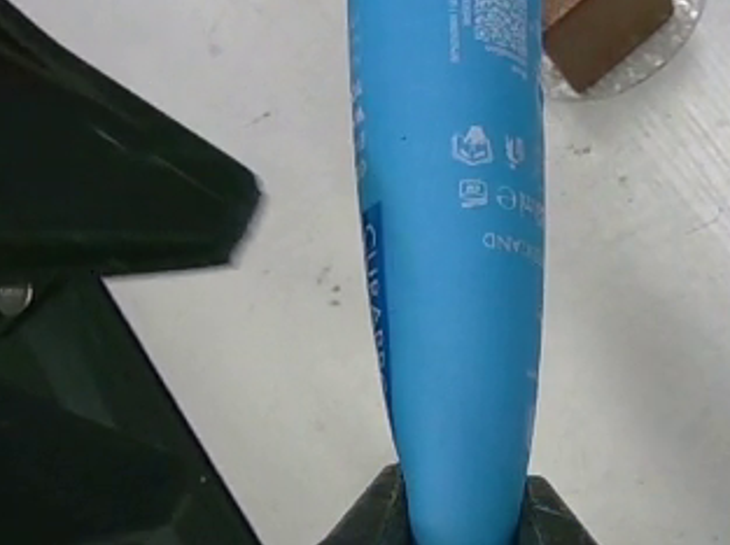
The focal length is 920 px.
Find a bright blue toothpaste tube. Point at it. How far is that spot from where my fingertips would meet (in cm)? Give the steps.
Where the fingertips would meet: at (462, 494), depth ≈ 14.9 cm
Bright blue toothpaste tube: at (446, 3), depth ≈ 12.2 cm
Forward = object depth - fingertip depth = 12.2 - 14.9 = -2.7 cm
Right of the fingertips ≈ -0.2 cm
Down from the fingertips ≈ -6.9 cm
Distance = √(forward² + right² + down²) = √((-2.7)² + (-0.2)² + (-6.9)²) = 7.4 cm
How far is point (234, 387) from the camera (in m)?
0.514
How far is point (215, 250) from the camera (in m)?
0.105
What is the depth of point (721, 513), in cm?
42.8
